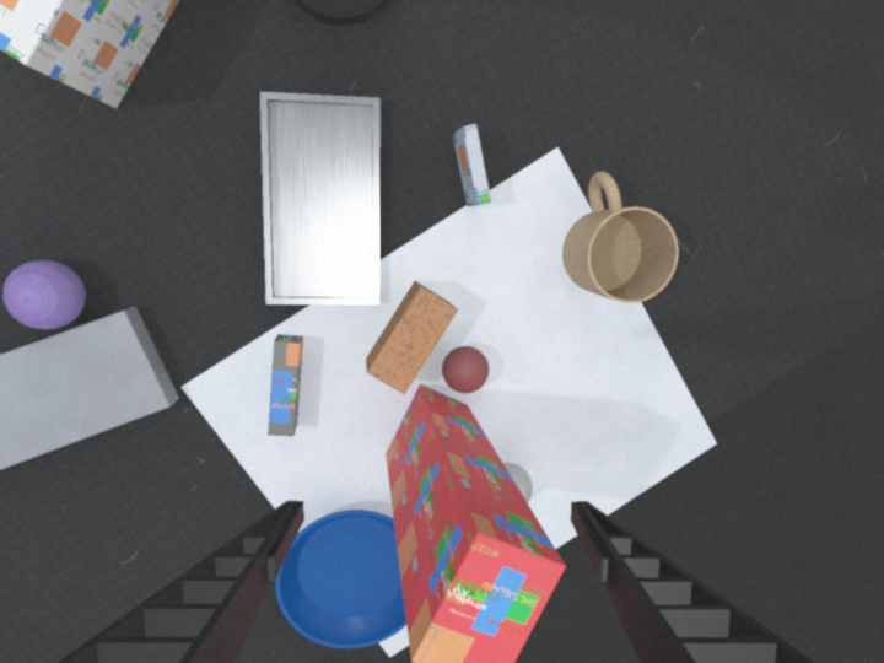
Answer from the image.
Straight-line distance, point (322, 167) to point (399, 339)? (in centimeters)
15 cm
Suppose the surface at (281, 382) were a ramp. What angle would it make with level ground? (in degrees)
0°
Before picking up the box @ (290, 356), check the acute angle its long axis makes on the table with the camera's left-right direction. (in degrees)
84°
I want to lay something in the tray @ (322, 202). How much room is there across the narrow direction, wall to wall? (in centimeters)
8 cm
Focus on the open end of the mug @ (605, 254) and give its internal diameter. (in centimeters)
7 cm
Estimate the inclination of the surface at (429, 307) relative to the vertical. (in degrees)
90°
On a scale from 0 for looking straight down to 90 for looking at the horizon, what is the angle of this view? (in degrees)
13°
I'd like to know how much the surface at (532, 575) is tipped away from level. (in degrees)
0°
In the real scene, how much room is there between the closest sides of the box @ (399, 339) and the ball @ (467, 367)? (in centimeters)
2 cm
